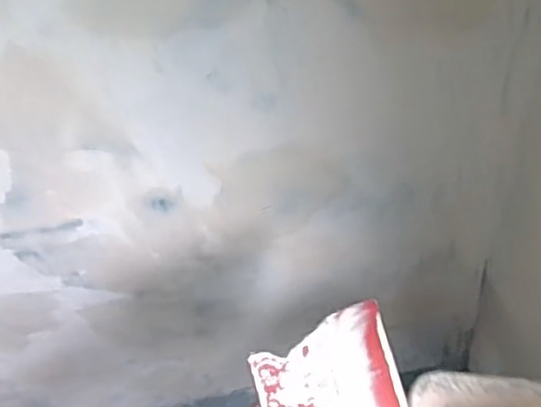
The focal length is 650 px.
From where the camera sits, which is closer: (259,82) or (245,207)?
(259,82)

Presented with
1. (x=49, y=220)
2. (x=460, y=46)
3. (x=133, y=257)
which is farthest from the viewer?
(x=133, y=257)

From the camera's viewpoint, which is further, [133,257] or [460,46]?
[133,257]

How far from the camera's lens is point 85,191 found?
0.496 m

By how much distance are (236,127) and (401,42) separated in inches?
5.08

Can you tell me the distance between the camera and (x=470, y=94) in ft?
1.547

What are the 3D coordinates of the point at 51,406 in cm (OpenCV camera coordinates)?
(-29.1, 26.9, 83.7)

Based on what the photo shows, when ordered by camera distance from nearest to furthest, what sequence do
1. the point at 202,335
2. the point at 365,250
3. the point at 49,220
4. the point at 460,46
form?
1. the point at 460,46
2. the point at 49,220
3. the point at 365,250
4. the point at 202,335

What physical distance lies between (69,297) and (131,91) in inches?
10.98

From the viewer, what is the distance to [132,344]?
2.458 feet

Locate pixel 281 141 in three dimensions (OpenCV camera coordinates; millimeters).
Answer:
(8, -47, 492)

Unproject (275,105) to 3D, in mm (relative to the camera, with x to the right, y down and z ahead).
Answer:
(3, -68, 457)

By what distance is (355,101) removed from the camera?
46.3 cm

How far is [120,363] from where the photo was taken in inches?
31.31

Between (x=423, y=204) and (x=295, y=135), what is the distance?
0.524 ft

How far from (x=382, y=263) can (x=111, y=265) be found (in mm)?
272

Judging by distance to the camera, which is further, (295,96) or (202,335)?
(202,335)

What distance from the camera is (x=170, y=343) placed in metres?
0.752

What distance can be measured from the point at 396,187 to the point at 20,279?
34.5cm

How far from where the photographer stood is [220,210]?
543mm

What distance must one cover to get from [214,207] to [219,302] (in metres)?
0.157

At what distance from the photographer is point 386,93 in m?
0.457

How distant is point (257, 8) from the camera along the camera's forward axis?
38.6cm
